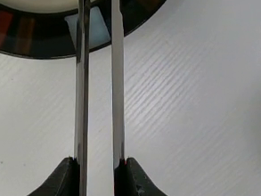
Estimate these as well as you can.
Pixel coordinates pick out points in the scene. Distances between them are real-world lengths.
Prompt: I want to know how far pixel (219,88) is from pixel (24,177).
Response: I get 19.1 centimetres.

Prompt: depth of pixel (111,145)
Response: That's 31.0 centimetres.

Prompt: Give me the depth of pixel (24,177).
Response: It's roughly 31.2 centimetres from the lens.

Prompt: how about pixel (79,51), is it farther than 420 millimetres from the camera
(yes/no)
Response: no

